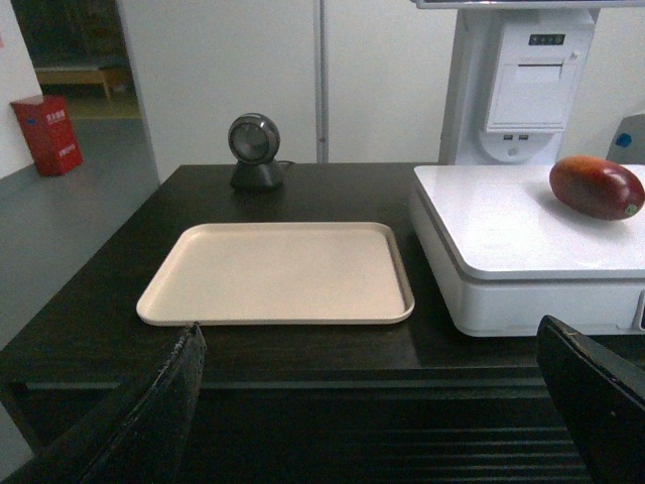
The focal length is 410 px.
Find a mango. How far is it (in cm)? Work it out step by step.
Pixel: (597, 188)
Endpoints: (589, 215), (605, 159)
Size in pixels = sqrt((605 - 589)**2 + (215 - 159)**2) = 58 px
Real size ~ 6.3 cm
Distance = focal length * real size / size in pixels = 410 * 6.3 / 58 = 44.5 cm
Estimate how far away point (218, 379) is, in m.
0.368
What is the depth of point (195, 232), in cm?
58.9
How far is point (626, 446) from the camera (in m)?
0.073
